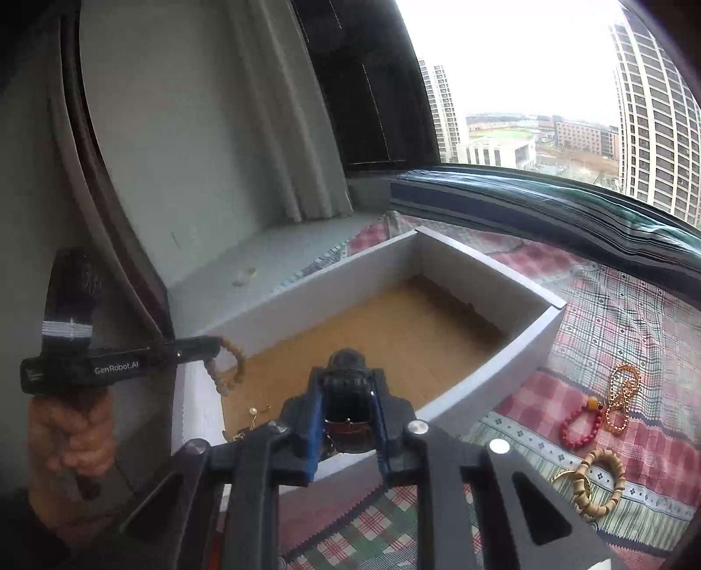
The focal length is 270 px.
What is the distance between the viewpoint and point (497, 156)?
1.942 ft

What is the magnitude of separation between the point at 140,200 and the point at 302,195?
0.646m

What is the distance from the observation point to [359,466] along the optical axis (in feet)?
0.636

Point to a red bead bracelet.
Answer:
[581, 428]

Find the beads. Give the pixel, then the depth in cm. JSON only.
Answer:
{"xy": [228, 364], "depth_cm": 44.5}

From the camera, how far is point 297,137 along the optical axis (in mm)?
780

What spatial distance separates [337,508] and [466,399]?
181 millimetres

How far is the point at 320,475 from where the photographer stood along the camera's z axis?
18.3 cm

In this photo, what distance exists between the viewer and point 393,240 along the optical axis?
1.518 feet

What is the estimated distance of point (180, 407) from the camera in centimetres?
27.3

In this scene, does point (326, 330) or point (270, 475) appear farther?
point (326, 330)

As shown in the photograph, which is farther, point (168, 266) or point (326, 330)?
point (168, 266)

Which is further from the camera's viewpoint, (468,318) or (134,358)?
(468,318)

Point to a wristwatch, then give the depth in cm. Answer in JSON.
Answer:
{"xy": [348, 421], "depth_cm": 10.5}

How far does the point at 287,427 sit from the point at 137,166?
1120 mm

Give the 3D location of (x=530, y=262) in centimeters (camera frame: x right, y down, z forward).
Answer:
(37.8, -8.2, 45.3)

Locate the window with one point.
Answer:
(526, 88)

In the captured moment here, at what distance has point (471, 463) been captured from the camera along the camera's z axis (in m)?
0.065

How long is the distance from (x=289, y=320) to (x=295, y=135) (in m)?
0.682

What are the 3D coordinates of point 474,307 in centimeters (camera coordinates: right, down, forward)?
(20.8, 0.7, 40.3)

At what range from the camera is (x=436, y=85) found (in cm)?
58.4
